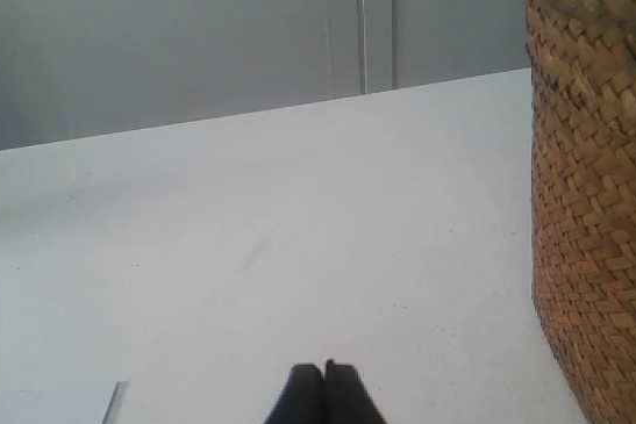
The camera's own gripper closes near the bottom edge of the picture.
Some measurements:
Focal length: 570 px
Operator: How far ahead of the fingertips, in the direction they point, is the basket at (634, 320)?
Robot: Estimated 9.5 centimeters.
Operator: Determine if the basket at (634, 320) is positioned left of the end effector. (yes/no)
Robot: no
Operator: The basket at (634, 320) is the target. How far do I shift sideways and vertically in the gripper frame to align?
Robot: It's 11.9 centimeters to the right and 2.9 centimeters down.
